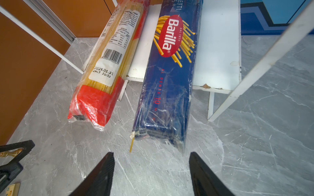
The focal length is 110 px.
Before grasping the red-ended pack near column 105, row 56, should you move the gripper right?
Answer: no
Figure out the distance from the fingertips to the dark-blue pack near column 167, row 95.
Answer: About 5.8 cm straight-line.
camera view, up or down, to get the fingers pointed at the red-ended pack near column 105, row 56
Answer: The answer is up.
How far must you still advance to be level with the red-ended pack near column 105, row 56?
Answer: 12.2 cm more.
